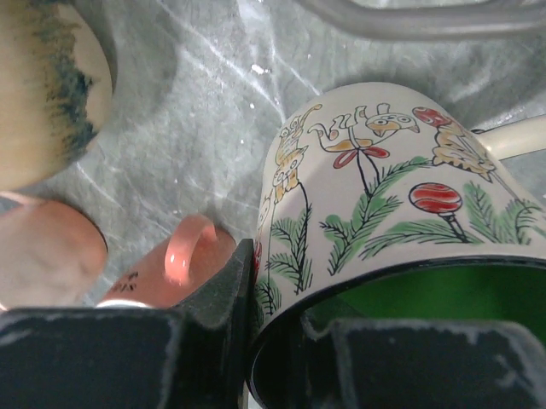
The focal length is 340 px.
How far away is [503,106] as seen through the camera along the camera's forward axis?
6.22 inches

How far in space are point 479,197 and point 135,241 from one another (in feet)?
0.831

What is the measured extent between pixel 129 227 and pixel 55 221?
5.1cm

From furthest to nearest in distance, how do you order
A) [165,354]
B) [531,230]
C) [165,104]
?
[165,104] > [531,230] > [165,354]

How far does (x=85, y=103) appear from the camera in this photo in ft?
0.510

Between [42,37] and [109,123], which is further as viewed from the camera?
[109,123]

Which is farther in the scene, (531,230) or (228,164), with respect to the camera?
(228,164)

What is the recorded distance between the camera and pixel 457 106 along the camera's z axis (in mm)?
163

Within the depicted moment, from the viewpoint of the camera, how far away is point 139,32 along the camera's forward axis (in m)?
0.179

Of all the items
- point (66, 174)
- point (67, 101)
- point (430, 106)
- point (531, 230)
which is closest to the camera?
point (531, 230)

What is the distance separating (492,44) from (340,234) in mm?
130

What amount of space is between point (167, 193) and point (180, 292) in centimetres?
8.7

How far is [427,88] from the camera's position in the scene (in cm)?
16.1

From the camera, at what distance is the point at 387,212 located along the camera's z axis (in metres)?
0.079

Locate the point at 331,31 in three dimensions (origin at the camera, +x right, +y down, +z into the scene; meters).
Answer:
(0.028, -0.083, 0.158)

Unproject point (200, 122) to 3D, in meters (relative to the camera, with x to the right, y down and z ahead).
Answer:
(-0.043, -0.051, 0.200)

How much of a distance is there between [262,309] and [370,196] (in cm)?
4.1

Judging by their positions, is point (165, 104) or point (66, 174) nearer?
point (165, 104)

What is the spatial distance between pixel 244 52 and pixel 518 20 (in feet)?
0.433

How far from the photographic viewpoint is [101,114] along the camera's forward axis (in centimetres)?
17.1

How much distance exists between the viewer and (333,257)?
0.254 ft

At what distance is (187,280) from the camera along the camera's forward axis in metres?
0.177

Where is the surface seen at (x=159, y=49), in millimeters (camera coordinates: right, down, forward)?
(-62, -86, 182)
